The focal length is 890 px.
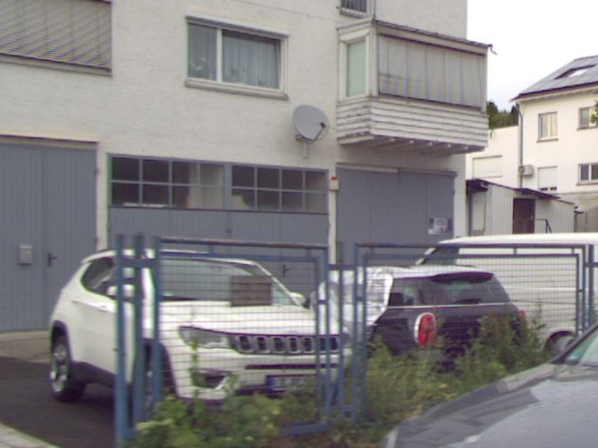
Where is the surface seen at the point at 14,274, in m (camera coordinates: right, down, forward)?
(-5.03, 0.90, 17.17)

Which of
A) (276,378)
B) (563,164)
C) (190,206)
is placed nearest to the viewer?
(276,378)

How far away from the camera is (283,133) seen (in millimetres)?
20297

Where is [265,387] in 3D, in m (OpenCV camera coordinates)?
(-0.25, 1.29, 7.32)

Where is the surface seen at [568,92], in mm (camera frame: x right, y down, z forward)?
(13905, -6567, 44275)

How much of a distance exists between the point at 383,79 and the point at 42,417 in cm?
1322

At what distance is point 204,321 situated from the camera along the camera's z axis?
7.43 metres

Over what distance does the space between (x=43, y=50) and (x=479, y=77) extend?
1007 centimetres

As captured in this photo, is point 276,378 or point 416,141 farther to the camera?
point 416,141

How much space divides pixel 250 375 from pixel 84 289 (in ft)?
10.3

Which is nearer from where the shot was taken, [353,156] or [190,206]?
[190,206]

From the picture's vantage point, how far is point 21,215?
17.2 metres

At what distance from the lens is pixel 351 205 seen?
836 inches

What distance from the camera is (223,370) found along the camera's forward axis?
7268mm

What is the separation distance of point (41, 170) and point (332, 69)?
23.0 feet

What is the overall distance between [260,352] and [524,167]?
4110cm

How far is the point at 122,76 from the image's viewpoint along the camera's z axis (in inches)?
722

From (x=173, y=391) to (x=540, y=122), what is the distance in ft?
136

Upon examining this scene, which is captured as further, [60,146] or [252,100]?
[252,100]

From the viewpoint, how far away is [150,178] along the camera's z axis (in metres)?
18.6

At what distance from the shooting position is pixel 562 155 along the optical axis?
146 feet

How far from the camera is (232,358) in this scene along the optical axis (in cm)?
708

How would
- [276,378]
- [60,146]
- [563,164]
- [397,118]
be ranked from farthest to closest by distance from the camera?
[563,164] > [397,118] > [60,146] > [276,378]
